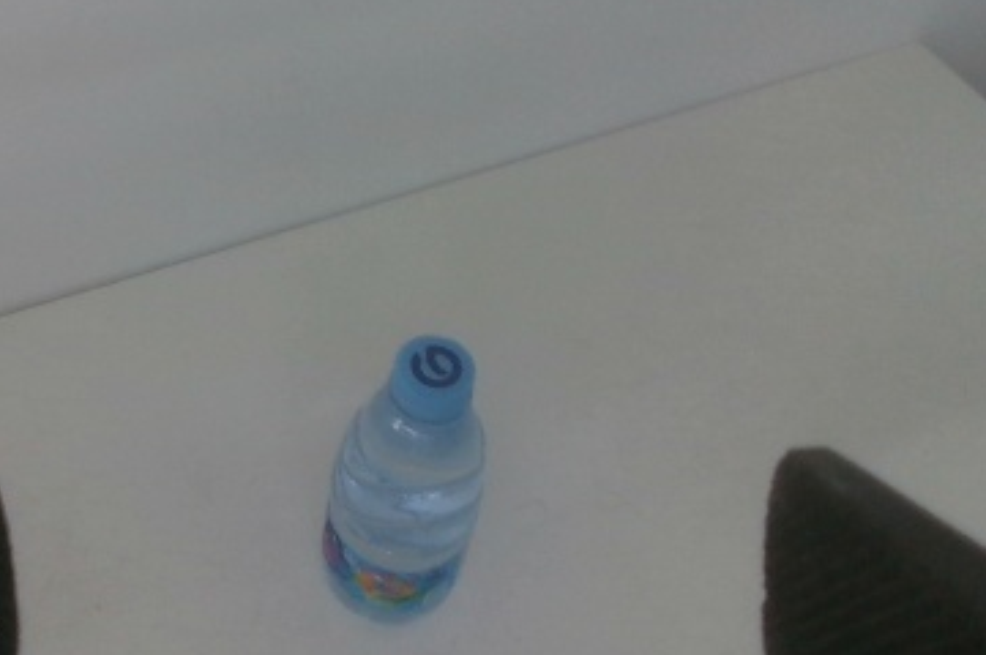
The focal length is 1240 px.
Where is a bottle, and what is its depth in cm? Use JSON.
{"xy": [405, 478], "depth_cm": 47.1}
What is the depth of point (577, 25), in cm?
71.5
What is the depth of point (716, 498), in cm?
63.2
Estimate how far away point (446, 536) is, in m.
0.49
